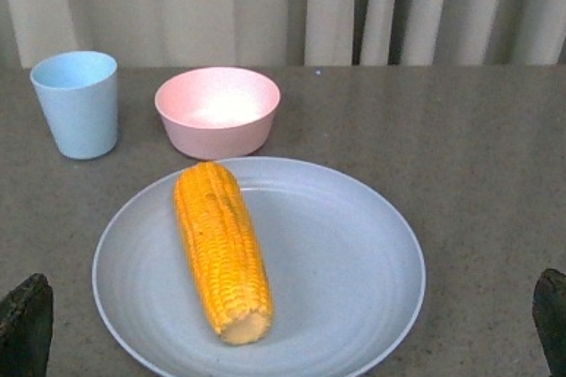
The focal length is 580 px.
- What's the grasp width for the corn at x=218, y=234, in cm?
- 4.6 cm
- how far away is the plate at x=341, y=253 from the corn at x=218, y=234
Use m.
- 0.102 m
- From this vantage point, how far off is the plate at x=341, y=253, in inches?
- 16.8 in
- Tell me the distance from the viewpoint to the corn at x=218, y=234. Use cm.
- 38.0 cm
